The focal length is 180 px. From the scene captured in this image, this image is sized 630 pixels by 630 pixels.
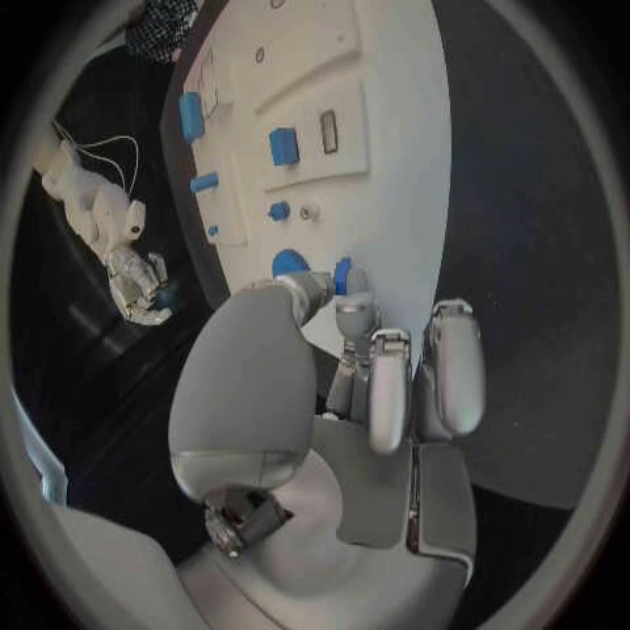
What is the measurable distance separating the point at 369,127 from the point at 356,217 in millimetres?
52

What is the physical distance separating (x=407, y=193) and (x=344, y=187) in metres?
0.046

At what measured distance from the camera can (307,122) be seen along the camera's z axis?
0.102 meters

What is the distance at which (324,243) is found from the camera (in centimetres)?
15.3

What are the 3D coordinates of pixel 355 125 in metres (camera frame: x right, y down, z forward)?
(0.024, -0.097, 0.087)

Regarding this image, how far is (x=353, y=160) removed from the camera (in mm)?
98

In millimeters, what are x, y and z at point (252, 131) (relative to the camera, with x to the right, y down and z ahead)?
(-64, -147, 134)

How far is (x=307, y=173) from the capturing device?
0.123 meters

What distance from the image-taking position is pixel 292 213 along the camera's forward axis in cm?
16.0

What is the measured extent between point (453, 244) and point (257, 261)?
0.229m

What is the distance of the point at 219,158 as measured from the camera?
0.597 ft

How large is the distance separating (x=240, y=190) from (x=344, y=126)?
146 millimetres

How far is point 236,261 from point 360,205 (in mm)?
244

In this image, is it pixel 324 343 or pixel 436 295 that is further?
pixel 324 343

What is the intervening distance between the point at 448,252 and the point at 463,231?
1.5 centimetres

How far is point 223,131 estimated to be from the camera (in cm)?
15.7

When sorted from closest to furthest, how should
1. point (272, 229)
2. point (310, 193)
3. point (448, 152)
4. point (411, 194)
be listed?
point (448, 152) → point (411, 194) → point (310, 193) → point (272, 229)

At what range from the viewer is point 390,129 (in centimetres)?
7.8

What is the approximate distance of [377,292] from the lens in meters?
0.140

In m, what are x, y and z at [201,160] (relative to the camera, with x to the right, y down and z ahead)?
(-0.191, -0.207, 0.216)

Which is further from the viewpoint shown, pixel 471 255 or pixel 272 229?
pixel 272 229

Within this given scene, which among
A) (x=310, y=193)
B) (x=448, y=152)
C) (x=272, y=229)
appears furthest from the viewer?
(x=272, y=229)

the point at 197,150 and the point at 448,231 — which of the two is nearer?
the point at 448,231
